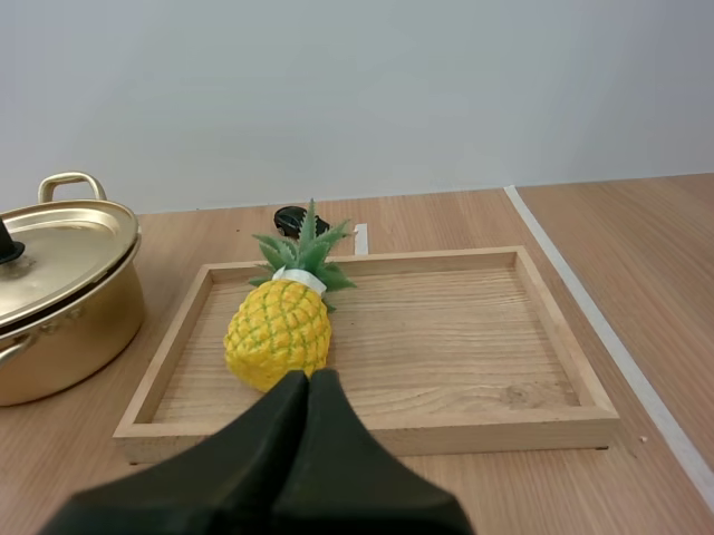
Camera distance of the spot at pixel [117, 129]?

44.3 cm.

So which is further, the spot at pixel [353, 243] or the spot at pixel [677, 363]?

The spot at pixel [353, 243].

What's the length of the vector from the spot at pixel [677, 363] to the spot at pixel [117, 129]?

52.4 cm.

distance the spot at pixel [90, 269] and the spot at pixel [462, 44]

36.0 cm.

i need the depth for the spot at pixel [285, 135]

44.8 cm.

Estimate the distance between the camera and the spot at pixel [90, 269].

27.3 cm.

How far is the spot at pixel [285, 135] located from the spot at pixel [257, 333]?

27.8 cm.

What is the distance between the camera and the spot at pixel [462, 44]?

39.6 cm.

